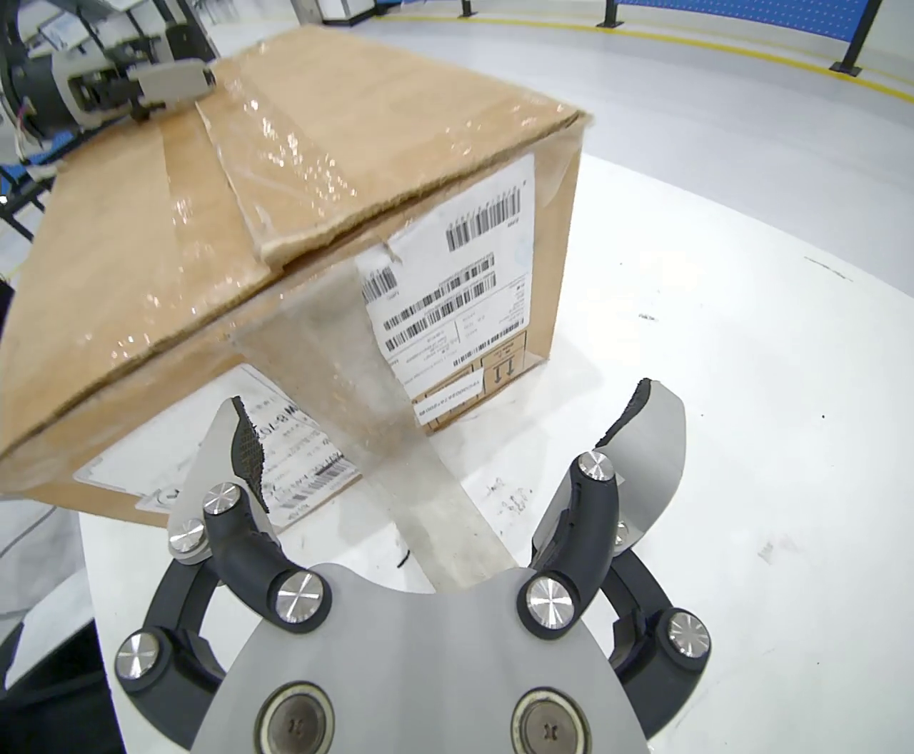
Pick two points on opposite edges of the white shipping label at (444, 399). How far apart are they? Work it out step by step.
Actual size ≈ 4.6 cm
Edges: (416, 415), (483, 378)
Apparent size = √((483 − 416)² + (415 − 378)²) = 77 px
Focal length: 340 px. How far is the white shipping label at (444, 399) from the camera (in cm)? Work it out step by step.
Distance from the camera = focal length × actual size ÷ apparent size = 340 × 4.6 ÷ 77 = 20.3 cm
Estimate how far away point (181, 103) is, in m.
0.236
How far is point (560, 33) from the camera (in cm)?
221.6
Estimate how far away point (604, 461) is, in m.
0.080
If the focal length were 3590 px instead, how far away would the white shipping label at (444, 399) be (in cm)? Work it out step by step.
Distance from the camera = focal length × actual size ÷ apparent size = 3590 × 4.6 ÷ 77 = 214.5 cm
